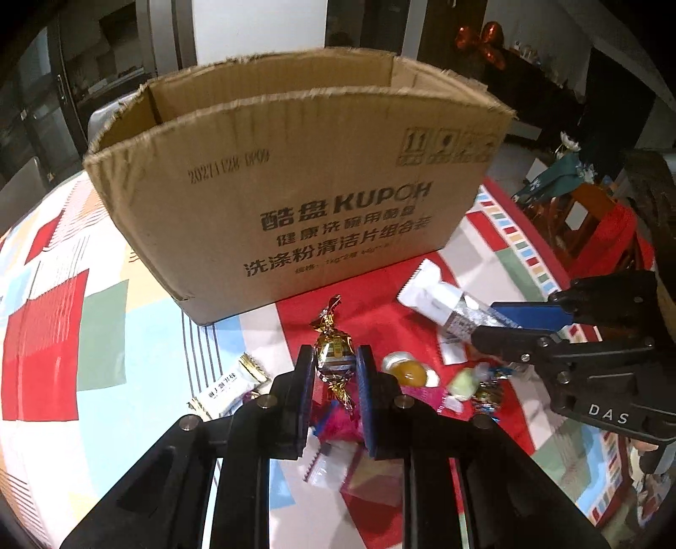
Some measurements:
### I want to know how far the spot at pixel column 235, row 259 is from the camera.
Approximately 13.3 centimeters.

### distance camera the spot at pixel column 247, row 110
6.9 centimeters from the camera.

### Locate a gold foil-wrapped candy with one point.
column 334, row 351

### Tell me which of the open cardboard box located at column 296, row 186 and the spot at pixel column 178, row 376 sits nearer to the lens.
the open cardboard box located at column 296, row 186

